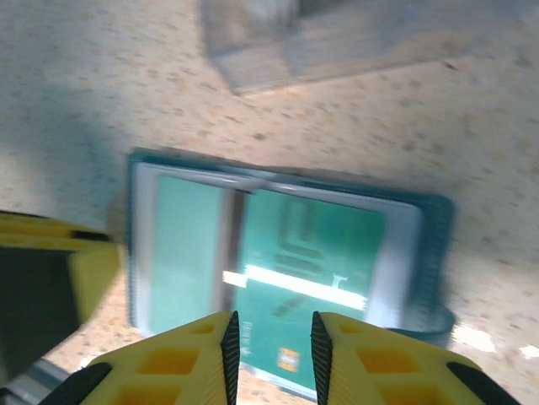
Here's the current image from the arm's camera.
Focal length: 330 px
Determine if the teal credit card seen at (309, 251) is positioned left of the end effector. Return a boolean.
False
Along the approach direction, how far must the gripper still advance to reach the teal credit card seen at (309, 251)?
About 0.047 m along the axis.
